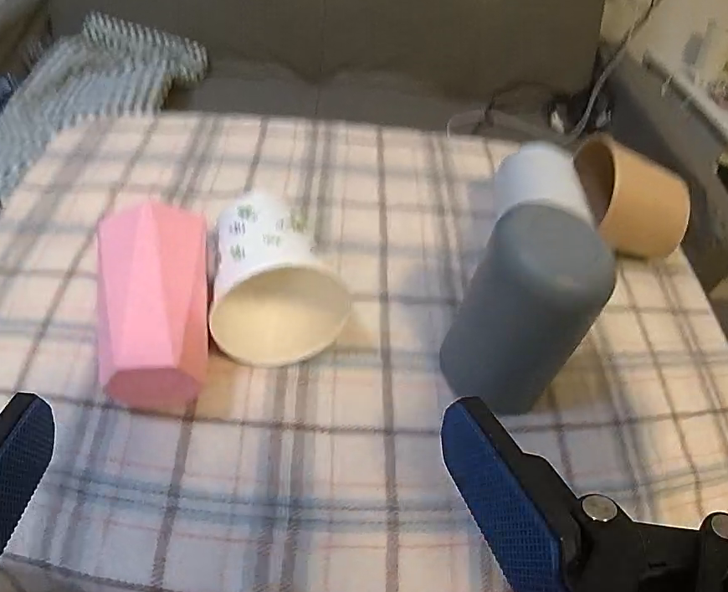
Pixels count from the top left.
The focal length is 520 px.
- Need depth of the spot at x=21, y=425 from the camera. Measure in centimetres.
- ~8.2cm
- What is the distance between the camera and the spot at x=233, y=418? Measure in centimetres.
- ~25.4cm
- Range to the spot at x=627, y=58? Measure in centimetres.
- ~92.5cm
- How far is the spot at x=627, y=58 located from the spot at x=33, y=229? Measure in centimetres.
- ~112.3cm
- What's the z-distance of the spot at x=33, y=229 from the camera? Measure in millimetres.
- ~312mm
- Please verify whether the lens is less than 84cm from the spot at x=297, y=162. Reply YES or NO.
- YES
